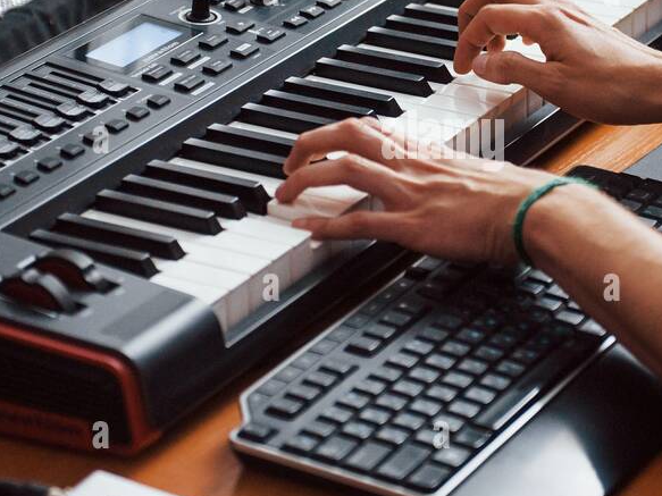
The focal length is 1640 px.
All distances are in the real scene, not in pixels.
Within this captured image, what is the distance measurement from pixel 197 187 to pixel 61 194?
93mm

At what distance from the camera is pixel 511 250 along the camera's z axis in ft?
3.56

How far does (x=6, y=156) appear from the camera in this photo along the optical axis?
1.16 metres

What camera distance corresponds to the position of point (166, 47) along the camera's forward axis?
1.30 metres

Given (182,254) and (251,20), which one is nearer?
(182,254)

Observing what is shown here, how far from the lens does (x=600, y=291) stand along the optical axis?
102cm

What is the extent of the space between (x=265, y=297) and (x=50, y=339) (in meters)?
0.15

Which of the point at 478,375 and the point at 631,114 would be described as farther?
the point at 631,114

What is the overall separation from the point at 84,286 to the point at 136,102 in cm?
24

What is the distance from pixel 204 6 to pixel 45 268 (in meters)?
0.38

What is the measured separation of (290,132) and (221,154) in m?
0.06

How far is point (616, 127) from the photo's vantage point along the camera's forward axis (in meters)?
1.35

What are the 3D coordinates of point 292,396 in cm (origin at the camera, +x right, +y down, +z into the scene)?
(-2, 9, 100)

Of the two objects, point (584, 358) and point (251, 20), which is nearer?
point (584, 358)

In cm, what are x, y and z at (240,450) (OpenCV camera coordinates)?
(-5, 12, 98)

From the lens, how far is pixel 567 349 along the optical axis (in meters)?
1.04

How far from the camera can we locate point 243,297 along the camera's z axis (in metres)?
1.06

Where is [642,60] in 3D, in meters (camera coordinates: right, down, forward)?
(0.25, -0.15, 1.29)

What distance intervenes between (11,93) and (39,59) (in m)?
0.05

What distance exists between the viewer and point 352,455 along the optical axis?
3.12 feet

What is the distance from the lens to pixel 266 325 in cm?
106
